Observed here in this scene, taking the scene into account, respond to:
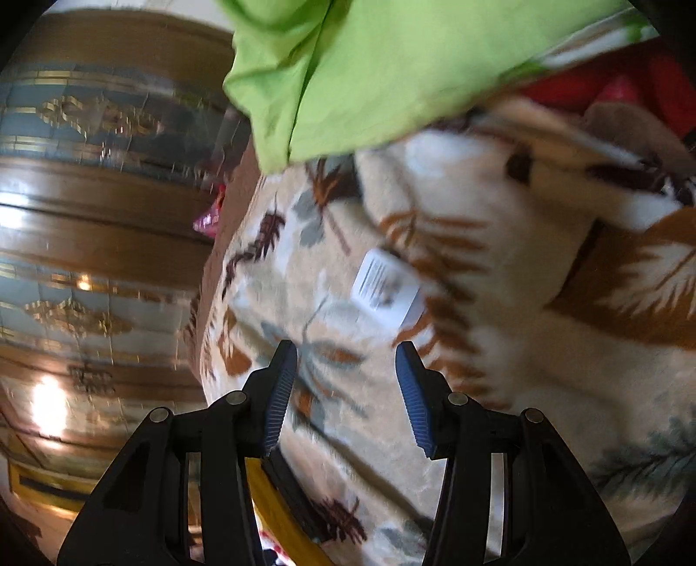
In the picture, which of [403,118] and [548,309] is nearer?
[548,309]

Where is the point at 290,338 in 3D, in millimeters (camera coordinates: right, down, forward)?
(-57, 52, 267)

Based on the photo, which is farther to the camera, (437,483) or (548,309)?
(437,483)

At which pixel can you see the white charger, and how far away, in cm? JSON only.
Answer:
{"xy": [385, 292], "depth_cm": 16.8}

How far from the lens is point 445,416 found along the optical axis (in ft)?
0.233

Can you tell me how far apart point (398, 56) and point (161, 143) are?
893 millimetres

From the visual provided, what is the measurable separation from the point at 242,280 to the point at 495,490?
34.5 cm

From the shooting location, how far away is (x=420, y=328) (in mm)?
171

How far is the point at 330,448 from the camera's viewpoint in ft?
0.666

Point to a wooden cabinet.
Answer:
[100,227]

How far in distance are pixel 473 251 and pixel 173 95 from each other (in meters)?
0.958

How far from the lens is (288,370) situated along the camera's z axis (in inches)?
3.93

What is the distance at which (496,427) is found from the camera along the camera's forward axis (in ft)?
0.214

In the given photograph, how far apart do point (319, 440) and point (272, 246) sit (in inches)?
9.07

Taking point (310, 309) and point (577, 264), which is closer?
point (577, 264)

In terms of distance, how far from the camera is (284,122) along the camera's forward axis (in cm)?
21.9

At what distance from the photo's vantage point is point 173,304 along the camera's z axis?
0.966 m

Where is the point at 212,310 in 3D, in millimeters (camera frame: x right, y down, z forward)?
(-264, 46, 483)

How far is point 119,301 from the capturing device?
0.807 metres
